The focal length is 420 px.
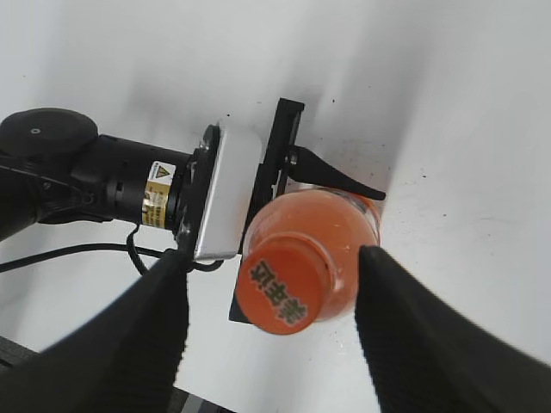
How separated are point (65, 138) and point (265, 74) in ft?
0.581

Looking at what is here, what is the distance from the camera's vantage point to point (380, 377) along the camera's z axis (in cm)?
10.1

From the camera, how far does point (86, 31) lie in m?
0.417

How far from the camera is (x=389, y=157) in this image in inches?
13.69

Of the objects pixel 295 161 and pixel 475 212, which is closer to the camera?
pixel 295 161

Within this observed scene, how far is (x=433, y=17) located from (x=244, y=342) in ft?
1.049

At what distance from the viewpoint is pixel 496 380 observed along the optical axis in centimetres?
6.2

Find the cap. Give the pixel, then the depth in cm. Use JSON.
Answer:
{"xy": [286, 292], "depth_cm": 13.0}

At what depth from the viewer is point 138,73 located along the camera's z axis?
15.96 inches

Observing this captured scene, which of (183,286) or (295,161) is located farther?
(295,161)

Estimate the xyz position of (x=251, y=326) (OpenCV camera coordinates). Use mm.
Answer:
(-24, 124, 389)

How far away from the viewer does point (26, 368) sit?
0.221 feet

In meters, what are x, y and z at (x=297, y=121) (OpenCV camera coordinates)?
(0.014, -0.049, 0.298)

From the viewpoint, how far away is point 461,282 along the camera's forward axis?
0.339 m

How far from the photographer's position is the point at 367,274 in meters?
0.106

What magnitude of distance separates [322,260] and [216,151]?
95 millimetres

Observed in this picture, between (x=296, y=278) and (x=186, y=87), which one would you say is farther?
(x=186, y=87)

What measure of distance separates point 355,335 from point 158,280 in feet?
0.988
